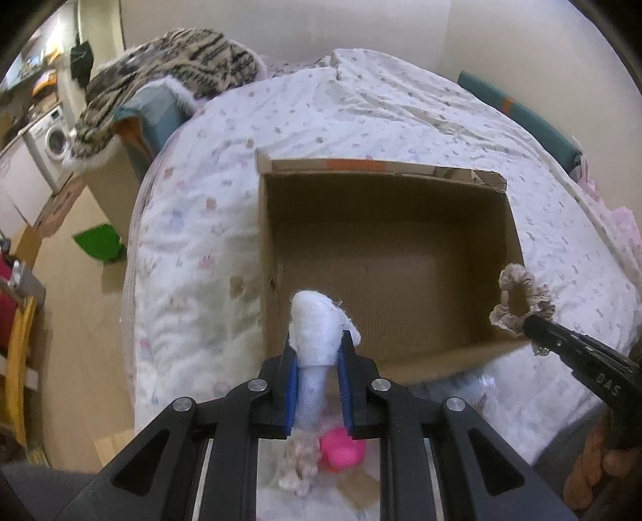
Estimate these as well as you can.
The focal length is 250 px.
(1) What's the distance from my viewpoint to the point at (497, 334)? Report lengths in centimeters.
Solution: 25.4 centimeters.
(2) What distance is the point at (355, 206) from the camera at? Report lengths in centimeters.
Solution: 27.0 centimeters.
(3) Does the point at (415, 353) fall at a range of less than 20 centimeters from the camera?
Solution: No.
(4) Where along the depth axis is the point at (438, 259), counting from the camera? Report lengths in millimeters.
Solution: 311 millimeters.
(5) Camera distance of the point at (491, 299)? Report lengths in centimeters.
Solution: 26.9 centimeters.
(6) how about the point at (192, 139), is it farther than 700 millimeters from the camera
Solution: No.
